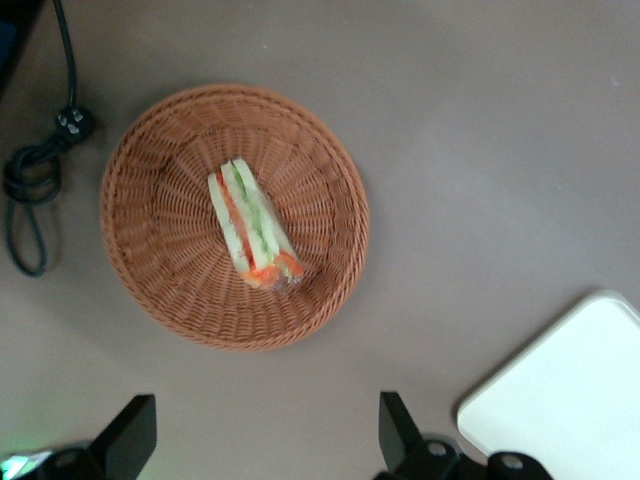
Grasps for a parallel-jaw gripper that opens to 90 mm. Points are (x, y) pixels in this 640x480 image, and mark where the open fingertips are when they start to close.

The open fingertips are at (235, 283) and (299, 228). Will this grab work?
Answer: Yes

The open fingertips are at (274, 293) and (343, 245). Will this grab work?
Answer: No

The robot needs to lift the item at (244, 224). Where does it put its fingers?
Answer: [[229, 278], [302, 234]]

